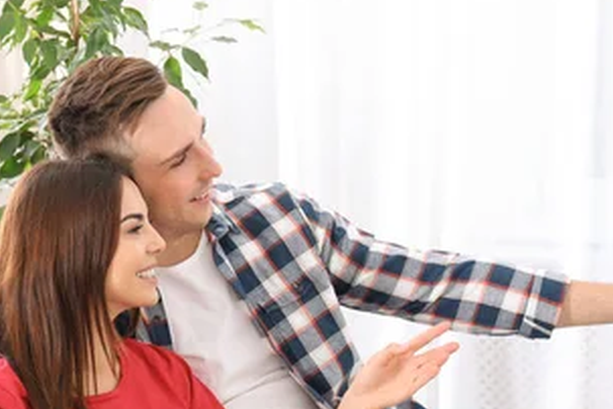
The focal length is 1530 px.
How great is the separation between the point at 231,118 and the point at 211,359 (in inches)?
44.5

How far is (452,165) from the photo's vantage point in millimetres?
3048

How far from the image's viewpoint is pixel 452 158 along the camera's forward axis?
3049mm

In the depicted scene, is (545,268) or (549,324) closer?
(549,324)

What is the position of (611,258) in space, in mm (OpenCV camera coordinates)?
(598, 105, 3001)

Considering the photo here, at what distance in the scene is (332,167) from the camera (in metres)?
3.13

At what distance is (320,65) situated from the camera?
310cm

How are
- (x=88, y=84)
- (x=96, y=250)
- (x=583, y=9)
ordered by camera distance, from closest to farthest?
(x=96, y=250) < (x=88, y=84) < (x=583, y=9)

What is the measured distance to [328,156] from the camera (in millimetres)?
3125

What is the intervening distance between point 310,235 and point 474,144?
856 millimetres

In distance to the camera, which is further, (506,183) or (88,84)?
(506,183)

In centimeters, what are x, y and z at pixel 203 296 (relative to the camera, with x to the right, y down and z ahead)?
(-15, 13, 220)

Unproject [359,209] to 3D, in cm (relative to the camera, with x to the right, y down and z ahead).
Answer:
(11, 1, 315)

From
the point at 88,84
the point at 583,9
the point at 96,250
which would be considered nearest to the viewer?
the point at 96,250

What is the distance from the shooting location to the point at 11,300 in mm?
1786

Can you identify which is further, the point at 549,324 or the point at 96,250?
the point at 549,324

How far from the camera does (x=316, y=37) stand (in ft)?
10.2

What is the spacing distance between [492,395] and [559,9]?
0.79m

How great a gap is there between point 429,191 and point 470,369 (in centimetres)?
38

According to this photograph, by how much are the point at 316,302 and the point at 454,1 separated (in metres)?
0.99

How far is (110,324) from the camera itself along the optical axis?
5.98 feet

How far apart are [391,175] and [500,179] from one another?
22 cm

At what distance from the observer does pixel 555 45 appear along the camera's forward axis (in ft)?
9.86
